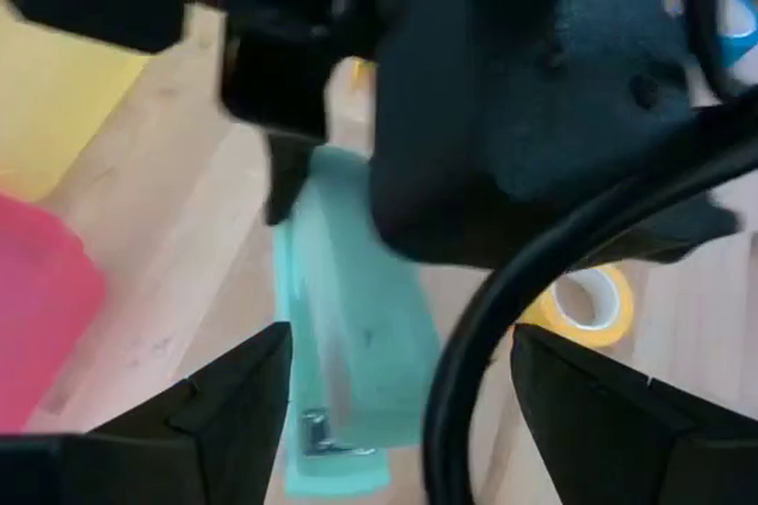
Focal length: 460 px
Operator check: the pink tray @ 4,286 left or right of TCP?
Pretty sure it's left.
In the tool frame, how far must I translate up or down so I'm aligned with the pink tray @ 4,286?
Go 2.1 inches down.
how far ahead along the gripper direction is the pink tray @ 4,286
5.9 inches or so.
